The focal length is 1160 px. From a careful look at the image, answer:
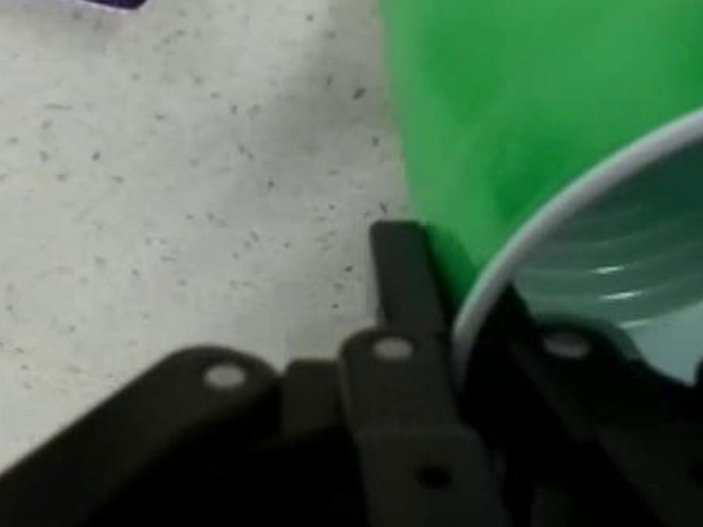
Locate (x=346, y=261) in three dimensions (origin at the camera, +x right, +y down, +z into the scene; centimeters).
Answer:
(-0.2, -0.1, 29.6)

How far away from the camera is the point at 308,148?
0.273 metres

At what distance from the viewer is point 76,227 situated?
0.283 metres

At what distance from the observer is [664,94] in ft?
0.430

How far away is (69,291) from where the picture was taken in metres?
0.297

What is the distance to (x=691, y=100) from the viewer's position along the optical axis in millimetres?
128

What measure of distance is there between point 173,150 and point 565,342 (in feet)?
0.510

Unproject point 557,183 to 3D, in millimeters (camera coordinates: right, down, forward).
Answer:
(23, -9, 133)

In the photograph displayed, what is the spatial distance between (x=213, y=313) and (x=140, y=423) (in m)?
0.193

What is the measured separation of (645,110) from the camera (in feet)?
0.429

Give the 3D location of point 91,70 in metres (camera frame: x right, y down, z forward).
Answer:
(-0.059, -0.043, 0.254)

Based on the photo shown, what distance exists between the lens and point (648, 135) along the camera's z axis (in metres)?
0.126

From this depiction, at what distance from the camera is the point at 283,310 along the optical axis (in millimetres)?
306

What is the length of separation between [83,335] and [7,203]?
47mm

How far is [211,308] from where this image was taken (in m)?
0.304

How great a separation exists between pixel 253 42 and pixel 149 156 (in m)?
0.039

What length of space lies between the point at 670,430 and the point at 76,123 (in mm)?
187
